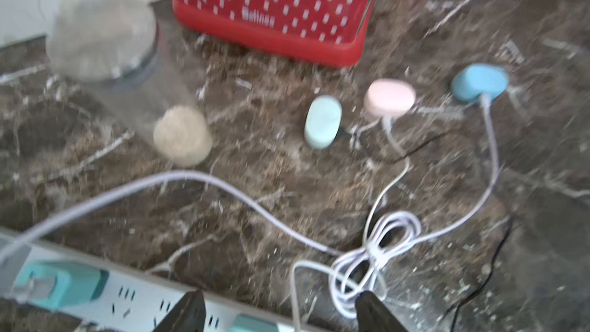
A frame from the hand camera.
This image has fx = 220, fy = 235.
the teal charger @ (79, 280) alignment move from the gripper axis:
left by 16.2 cm, down by 6.5 cm
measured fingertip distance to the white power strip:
18.3 cm
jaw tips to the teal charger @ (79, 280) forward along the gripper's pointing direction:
6.5 cm
